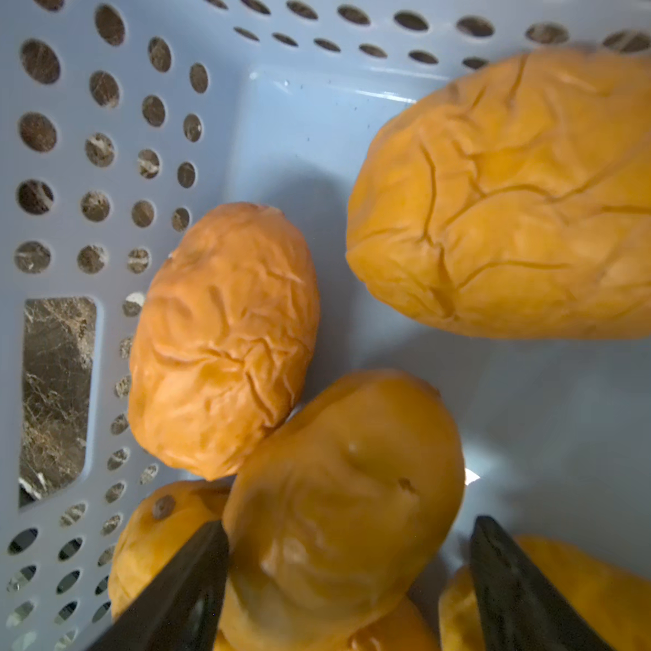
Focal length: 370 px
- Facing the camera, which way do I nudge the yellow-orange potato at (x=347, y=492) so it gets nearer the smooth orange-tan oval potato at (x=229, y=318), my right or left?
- Right.
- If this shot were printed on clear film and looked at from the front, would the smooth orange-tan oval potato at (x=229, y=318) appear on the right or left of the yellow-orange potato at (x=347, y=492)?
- Left.
